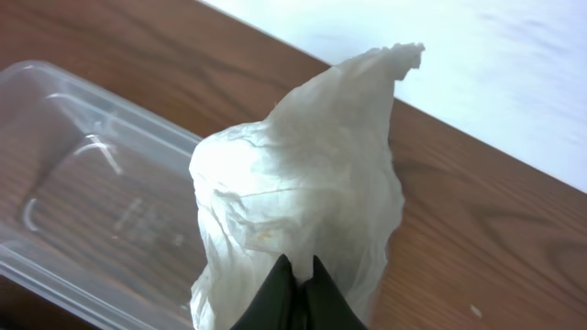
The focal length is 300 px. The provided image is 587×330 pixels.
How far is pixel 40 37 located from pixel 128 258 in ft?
0.99

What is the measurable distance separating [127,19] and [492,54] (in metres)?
0.44

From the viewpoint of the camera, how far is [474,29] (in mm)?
290

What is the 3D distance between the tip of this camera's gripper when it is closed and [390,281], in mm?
246

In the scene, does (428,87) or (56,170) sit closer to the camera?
(56,170)

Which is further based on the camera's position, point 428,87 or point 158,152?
point 428,87

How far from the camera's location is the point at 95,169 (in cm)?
30.2

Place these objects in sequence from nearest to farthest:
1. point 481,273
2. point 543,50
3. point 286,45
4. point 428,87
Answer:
point 543,50, point 481,273, point 428,87, point 286,45

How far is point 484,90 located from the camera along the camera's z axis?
33.6cm

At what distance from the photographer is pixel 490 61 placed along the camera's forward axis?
30.8cm

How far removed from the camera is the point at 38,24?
0.36 meters

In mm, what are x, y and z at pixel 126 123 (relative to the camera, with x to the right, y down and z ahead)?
(-161, -40, 280)

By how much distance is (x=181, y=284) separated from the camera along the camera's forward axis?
27.2cm

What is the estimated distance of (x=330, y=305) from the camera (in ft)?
0.20

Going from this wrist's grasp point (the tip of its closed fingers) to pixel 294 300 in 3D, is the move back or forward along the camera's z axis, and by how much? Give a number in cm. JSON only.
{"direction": "back", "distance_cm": 2.8}

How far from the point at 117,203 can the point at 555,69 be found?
447mm

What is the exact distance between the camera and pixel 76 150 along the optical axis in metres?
0.31

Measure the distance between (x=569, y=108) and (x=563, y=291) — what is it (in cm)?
20.1

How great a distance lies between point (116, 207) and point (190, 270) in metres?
0.10

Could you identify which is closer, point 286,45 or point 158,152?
point 158,152

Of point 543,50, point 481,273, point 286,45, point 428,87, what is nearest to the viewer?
point 543,50

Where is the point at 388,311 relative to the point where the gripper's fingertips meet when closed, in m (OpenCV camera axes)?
(0.092, 0.110, 0.197)

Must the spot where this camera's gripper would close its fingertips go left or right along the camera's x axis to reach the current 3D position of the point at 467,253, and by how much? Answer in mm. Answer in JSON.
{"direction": "right", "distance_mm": 192}

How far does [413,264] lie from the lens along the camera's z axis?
1.032 ft

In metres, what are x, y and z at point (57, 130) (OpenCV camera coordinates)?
(-0.232, -0.034, 0.286)

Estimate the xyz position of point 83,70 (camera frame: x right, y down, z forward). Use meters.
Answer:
(-0.251, -0.114, 0.349)

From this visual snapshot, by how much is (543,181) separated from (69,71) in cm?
60.3
